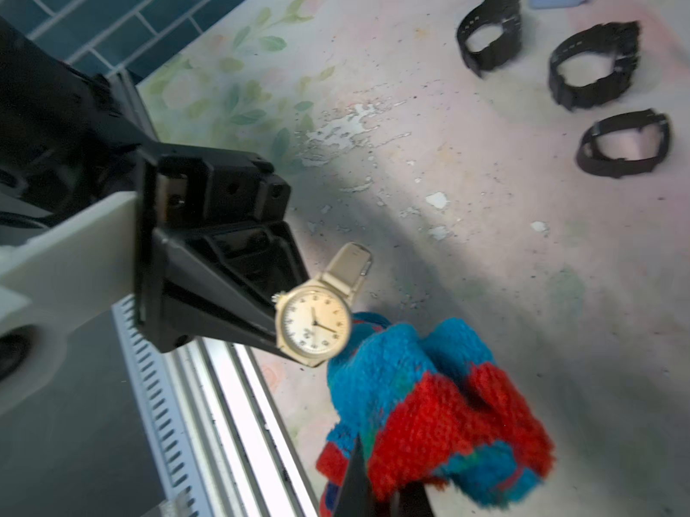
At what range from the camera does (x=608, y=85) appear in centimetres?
25.5

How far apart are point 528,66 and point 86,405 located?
62.7cm

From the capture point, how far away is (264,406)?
29.7 centimetres

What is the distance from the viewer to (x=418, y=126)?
13.37 inches

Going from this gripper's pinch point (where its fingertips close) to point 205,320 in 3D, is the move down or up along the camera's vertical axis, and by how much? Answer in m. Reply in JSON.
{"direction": "up", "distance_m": 0.025}

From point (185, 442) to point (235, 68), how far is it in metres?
0.474

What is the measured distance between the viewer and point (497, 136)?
0.304m

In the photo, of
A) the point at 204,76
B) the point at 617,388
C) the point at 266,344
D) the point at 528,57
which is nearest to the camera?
the point at 266,344

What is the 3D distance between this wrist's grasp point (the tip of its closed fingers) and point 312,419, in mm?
210

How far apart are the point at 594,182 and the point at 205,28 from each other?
2.105ft

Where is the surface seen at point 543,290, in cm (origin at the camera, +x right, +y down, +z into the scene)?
(18.1, 2.7, 24.6)

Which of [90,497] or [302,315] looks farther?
[90,497]

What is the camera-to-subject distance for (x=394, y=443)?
0.223 ft

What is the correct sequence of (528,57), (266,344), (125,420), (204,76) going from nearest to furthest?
(266,344), (528,57), (125,420), (204,76)

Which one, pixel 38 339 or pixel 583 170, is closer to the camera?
pixel 38 339

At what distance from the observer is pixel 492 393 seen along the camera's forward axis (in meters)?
0.070

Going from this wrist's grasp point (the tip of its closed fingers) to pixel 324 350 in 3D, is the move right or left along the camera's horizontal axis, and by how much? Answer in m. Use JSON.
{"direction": "left", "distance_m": 0.019}

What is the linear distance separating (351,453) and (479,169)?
0.966 ft

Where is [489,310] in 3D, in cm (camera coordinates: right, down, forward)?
(13.4, 4.5, 25.5)

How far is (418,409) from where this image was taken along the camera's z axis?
0.224ft

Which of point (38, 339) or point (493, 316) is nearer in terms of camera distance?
point (38, 339)

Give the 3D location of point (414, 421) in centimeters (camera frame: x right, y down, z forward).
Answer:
(1.7, 3.7, 6.8)

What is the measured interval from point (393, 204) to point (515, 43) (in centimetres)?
20.9

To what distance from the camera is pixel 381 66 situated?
385mm

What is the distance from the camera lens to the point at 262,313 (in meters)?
0.133

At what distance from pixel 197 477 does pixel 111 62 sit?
1.991ft

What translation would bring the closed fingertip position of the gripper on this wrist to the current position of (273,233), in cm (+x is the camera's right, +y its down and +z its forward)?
(-4.9, -6.6, 7.4)
